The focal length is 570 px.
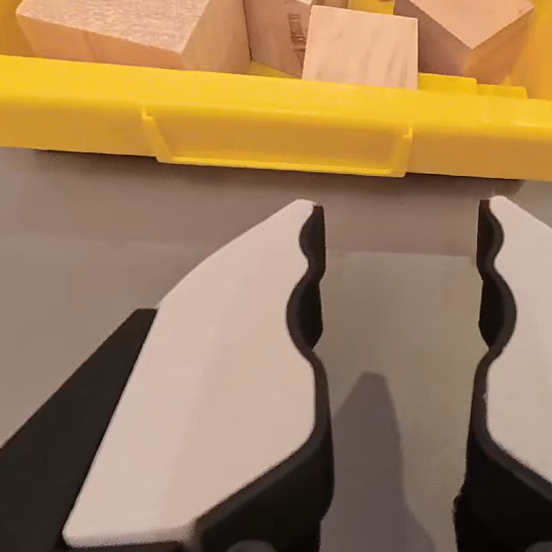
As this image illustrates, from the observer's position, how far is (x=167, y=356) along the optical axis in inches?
3.55

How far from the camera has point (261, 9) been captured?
0.21 m

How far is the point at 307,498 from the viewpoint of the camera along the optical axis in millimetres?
75

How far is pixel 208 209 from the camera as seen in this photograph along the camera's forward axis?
0.21 metres

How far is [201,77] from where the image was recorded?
17.6 cm

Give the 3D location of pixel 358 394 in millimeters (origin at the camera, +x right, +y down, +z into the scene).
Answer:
(28, 37, 181)

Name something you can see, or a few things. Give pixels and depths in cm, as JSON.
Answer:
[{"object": "yellow box", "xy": [278, 134], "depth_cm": 17.7}]

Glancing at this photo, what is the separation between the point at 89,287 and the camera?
20.5 centimetres

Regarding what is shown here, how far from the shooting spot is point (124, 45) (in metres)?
0.18

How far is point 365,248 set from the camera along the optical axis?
0.20m
